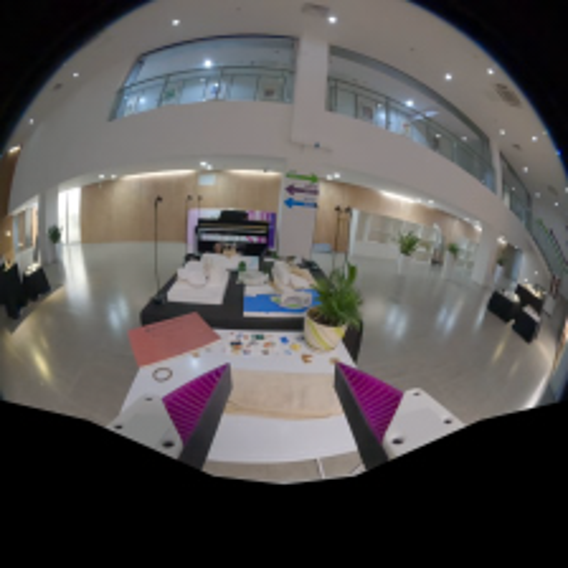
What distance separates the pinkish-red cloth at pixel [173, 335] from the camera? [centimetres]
83.4
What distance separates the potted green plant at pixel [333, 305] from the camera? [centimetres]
79.9
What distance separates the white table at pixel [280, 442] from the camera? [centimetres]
47.9
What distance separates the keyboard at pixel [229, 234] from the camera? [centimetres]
393.9
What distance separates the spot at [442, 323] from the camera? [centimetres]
285.2
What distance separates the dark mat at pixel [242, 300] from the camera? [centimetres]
128.2
